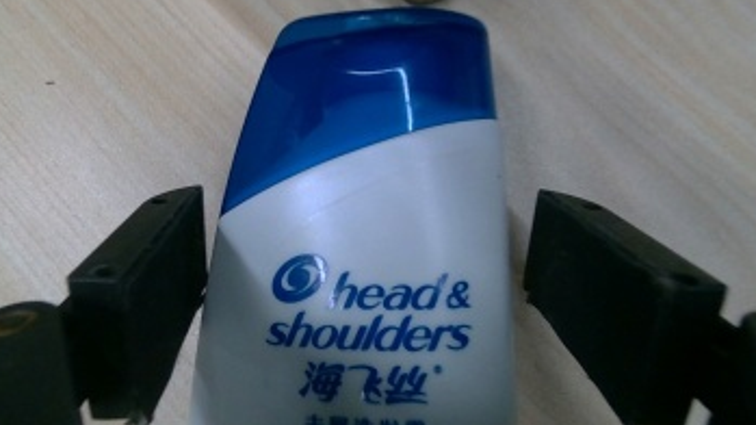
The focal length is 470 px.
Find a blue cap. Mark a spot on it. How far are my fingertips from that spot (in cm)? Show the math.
Where the fingertips would meet: at (357, 207), depth ≈ 11.2 cm
Blue cap: at (375, 74), depth ≈ 8.1 cm
Ahead = object depth − fingertip depth = 8.1 − 11.2 = -3.1 cm
Right of the fingertips ≈ 0.1 cm
Down from the fingertips ≈ -2.5 cm
Straight-line distance = √(ahead² + right² + down²) = √((-3.1)² + 0.1² + (-2.5)²) = 4.0 cm
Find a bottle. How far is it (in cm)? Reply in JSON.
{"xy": [356, 330], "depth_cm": 7.4}
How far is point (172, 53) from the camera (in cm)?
11.9
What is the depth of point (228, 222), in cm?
8.7
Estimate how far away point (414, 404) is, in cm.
7.2
